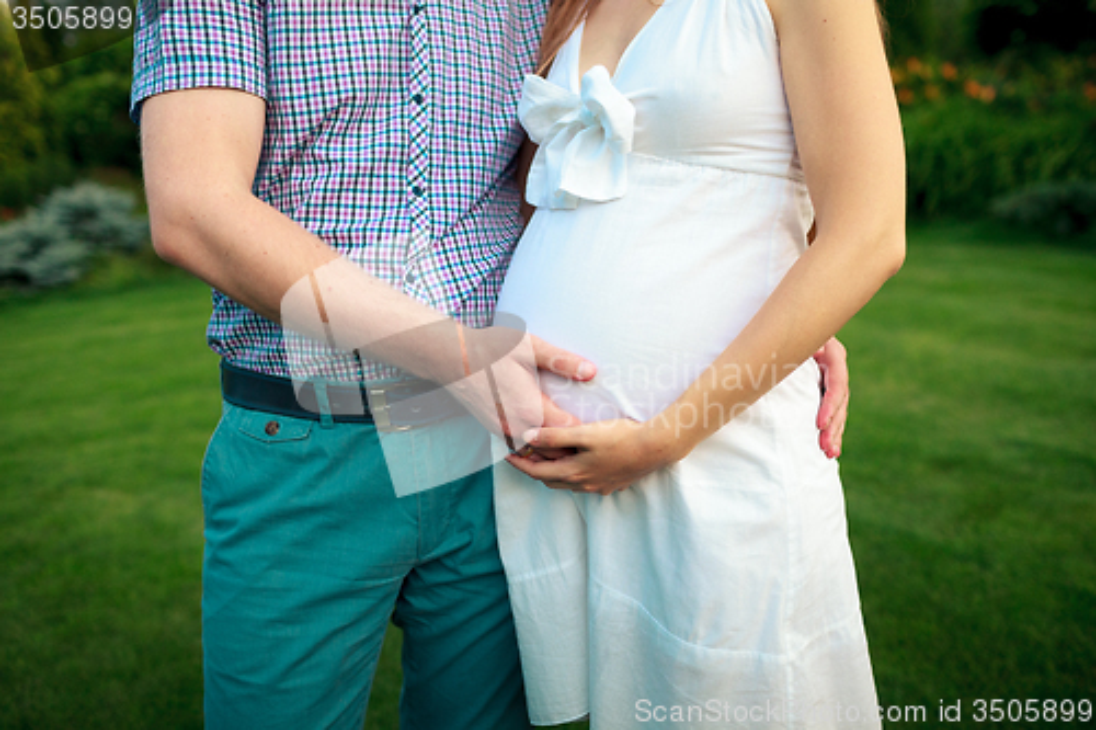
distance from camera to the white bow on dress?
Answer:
106.7 centimeters
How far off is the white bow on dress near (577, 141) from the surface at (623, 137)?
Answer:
6.7 centimeters
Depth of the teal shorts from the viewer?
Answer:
113.6 centimeters
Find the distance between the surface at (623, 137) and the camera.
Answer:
102.1 centimeters
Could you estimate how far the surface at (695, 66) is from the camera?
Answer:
98.3 centimeters
